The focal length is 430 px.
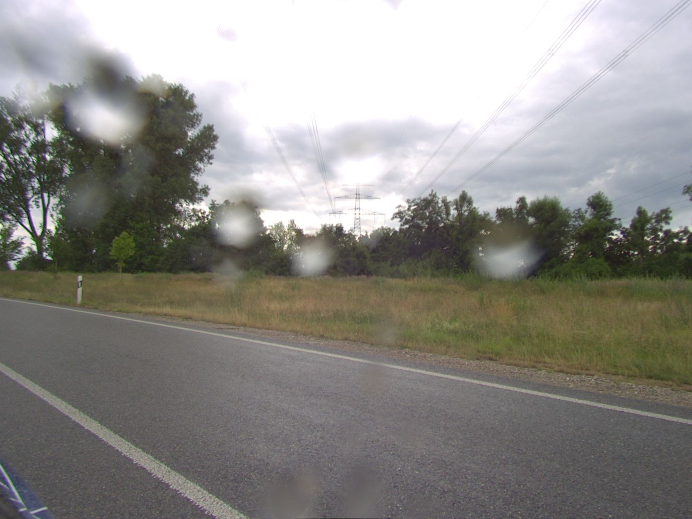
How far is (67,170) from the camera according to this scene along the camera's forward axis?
68843mm

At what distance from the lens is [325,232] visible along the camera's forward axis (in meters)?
59.3

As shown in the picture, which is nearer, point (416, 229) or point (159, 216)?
point (416, 229)

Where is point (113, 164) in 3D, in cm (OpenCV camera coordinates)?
(-3429, -1369, 6352)

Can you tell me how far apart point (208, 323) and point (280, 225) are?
46877 mm

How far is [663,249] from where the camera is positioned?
40044mm

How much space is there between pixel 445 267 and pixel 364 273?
8074 mm

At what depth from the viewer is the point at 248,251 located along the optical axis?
54997 millimetres

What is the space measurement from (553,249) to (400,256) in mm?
15357

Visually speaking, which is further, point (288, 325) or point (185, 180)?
point (185, 180)

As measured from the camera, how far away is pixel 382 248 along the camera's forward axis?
5416 cm

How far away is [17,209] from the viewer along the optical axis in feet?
207

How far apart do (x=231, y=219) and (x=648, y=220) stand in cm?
5005

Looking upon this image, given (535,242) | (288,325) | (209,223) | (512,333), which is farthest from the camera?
(209,223)

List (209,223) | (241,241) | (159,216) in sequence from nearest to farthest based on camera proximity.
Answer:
(241,241) < (209,223) < (159,216)

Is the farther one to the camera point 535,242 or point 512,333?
point 535,242

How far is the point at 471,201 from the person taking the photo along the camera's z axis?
155ft

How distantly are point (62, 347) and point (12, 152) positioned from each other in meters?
76.8

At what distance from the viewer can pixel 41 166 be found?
66000 mm

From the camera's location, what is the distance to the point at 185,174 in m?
65.5

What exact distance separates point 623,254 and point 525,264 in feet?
29.9

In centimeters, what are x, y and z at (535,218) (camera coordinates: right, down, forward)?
(2001, -418, 4562)

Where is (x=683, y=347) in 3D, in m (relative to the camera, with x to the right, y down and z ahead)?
(6.12, 1.55, 7.83)
